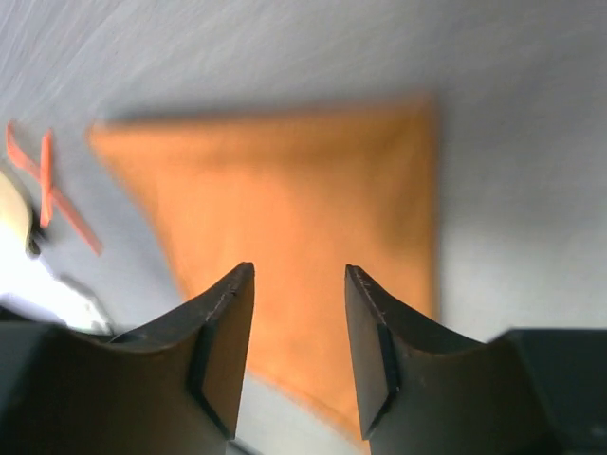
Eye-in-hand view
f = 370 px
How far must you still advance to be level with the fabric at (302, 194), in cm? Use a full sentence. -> Projected onto the approach axis, the distance from the fingertips to the fabric at (302, 194) comes to 5.3 cm.
